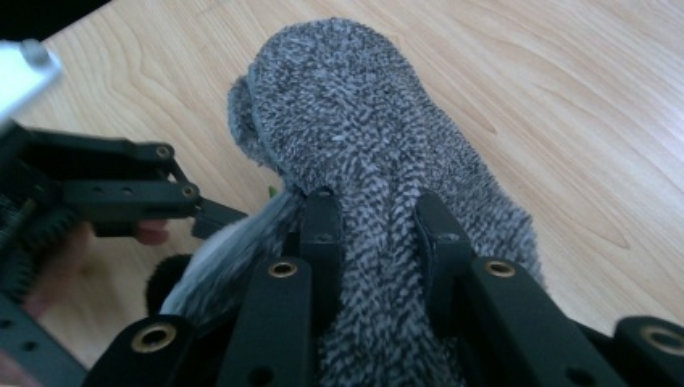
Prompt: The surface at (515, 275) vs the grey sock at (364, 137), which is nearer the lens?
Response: The surface at (515, 275).

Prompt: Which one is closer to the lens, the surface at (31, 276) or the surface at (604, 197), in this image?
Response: The surface at (31, 276).

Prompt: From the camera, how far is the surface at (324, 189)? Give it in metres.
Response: 0.095 m.

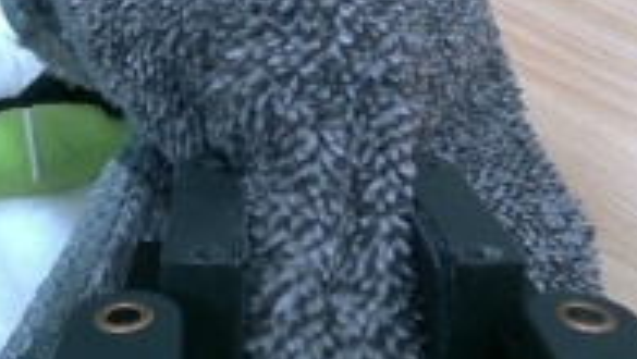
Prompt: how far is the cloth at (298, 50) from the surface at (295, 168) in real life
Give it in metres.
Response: 0.016 m.

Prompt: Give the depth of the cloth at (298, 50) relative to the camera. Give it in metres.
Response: 0.093 m.

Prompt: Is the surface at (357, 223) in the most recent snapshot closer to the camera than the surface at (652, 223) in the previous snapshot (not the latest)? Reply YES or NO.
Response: YES.

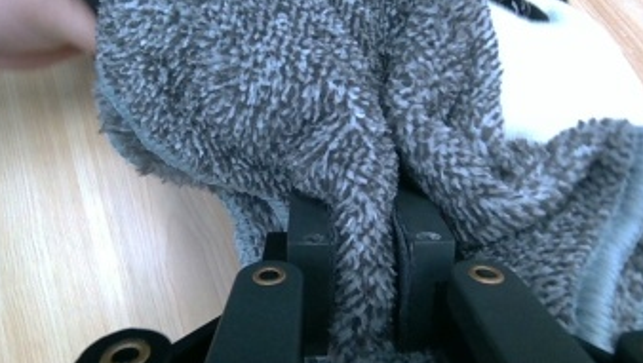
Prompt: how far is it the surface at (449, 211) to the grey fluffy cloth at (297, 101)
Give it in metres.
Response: 0.040 m.

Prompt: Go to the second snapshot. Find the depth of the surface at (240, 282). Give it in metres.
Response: 0.073 m.

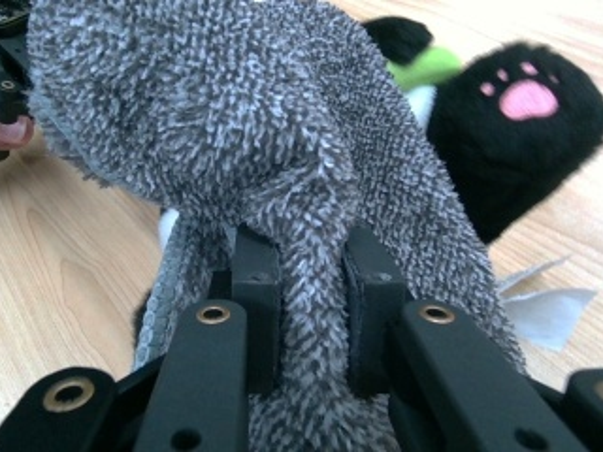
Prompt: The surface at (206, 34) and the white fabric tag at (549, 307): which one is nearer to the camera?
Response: The surface at (206, 34).

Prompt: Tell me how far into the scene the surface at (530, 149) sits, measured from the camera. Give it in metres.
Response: 0.128 m.

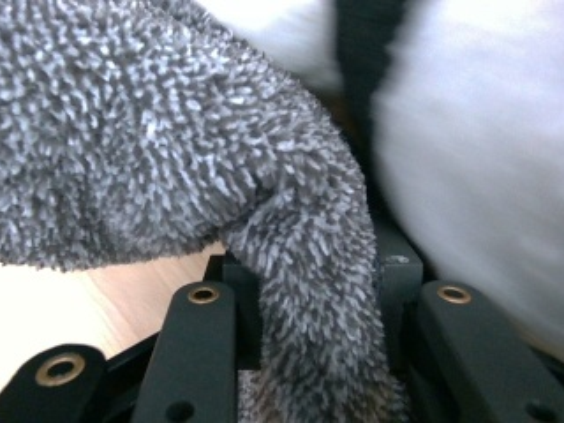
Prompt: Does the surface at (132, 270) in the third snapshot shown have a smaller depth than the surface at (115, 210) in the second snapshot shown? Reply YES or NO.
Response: NO.

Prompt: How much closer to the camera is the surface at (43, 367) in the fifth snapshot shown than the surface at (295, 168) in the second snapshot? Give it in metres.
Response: 0.031 m.

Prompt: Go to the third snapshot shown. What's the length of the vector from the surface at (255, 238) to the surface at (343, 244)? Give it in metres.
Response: 0.041 m.

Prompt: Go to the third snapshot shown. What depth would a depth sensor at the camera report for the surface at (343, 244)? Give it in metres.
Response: 0.081 m.

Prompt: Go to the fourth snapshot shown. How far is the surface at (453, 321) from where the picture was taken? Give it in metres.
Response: 0.072 m.

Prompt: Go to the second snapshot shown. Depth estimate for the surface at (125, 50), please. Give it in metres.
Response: 0.093 m.

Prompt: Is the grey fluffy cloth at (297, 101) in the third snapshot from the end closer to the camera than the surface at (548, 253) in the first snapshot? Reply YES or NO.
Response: YES.

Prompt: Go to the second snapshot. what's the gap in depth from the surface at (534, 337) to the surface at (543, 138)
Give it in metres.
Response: 0.209 m.

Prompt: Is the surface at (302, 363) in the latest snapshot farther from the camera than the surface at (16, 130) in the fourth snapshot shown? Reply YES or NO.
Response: NO.

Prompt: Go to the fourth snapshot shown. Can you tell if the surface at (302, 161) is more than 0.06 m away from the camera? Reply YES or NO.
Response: YES.

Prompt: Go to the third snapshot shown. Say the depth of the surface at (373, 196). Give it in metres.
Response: 0.084 m.

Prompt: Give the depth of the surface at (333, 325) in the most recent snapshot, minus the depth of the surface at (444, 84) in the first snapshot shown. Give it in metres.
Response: -0.170 m.

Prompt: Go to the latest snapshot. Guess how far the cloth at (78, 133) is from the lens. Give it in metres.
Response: 0.067 m.

